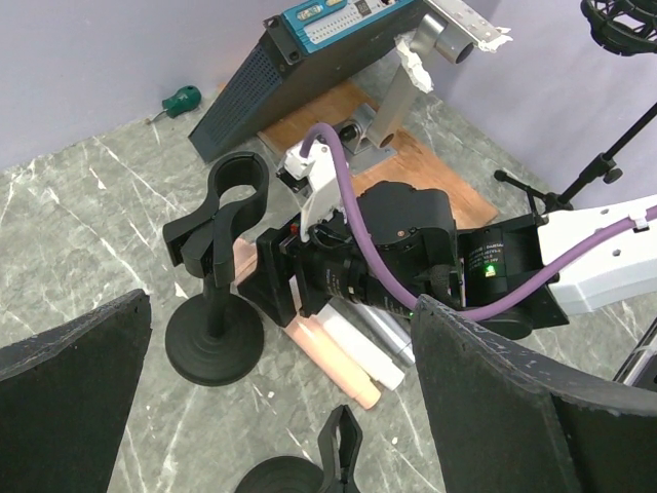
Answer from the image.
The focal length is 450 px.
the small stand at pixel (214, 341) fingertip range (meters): 0.357
